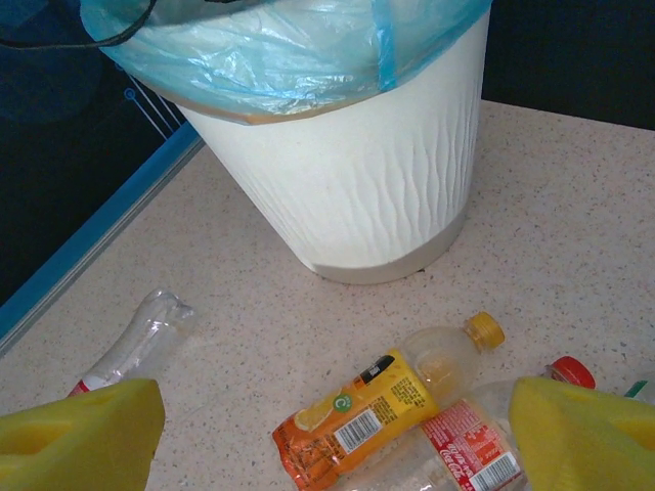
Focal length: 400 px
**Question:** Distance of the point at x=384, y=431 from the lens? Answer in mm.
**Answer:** 303 mm.

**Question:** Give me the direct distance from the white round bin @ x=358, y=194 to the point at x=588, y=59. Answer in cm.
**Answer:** 32 cm.

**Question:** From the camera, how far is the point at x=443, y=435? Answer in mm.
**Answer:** 281 mm.

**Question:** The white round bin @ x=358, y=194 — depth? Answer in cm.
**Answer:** 29 cm.

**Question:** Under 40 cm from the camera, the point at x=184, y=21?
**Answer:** Yep.

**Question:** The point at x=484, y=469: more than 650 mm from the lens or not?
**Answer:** Nope.

